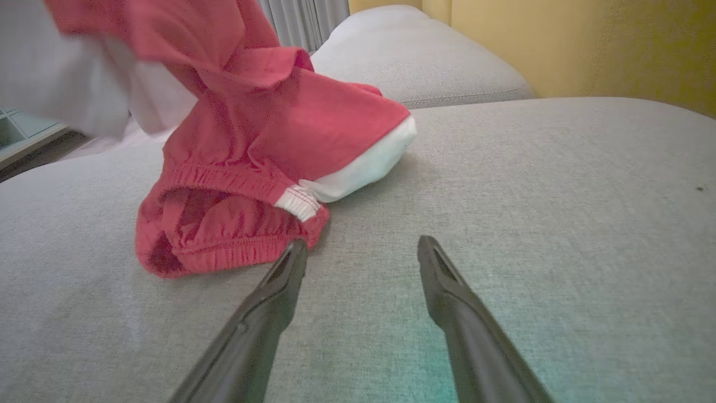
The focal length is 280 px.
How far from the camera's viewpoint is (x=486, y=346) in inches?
2.44

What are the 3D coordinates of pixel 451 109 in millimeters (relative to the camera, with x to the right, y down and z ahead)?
(116, -142, 340)

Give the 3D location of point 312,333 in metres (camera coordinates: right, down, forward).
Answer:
(-0.022, 0.054, 0.134)

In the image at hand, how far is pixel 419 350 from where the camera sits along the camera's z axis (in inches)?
4.83

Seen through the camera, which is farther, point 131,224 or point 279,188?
point 131,224

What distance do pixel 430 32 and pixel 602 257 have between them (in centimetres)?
91.3

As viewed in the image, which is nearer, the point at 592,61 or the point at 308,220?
the point at 308,220

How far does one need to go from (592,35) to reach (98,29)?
598mm

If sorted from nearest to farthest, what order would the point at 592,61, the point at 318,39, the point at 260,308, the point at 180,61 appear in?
the point at 260,308 < the point at 180,61 < the point at 592,61 < the point at 318,39

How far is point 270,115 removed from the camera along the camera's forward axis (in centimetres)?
15.7

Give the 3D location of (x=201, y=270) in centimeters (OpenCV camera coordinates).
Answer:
(-8.8, 2.6, 15.3)

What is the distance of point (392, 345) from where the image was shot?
0.126 m

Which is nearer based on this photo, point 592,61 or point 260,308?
point 260,308

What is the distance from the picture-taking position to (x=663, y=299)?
0.404 ft

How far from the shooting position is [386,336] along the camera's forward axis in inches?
5.06

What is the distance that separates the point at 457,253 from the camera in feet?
0.513

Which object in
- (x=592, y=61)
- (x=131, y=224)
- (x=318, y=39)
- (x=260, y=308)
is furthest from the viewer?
(x=318, y=39)

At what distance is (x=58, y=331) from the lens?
156mm

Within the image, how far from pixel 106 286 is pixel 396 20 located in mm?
1401

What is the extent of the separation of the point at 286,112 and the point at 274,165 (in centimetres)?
3.1

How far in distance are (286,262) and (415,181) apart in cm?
14.2

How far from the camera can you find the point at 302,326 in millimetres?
138

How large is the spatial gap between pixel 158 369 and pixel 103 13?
0.160 m
